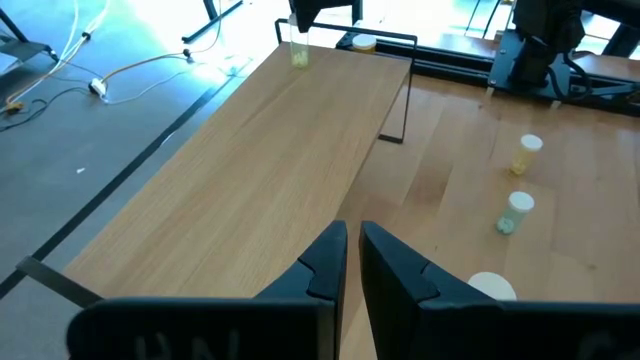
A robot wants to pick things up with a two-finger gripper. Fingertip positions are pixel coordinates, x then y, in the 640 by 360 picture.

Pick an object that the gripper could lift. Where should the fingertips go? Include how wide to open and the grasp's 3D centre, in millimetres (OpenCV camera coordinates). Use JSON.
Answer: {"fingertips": [[493, 204], [532, 225]], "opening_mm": 48, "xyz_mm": [235, 39, 398]}

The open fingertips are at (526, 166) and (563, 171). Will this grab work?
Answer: No

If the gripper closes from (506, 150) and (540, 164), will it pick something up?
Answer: Yes

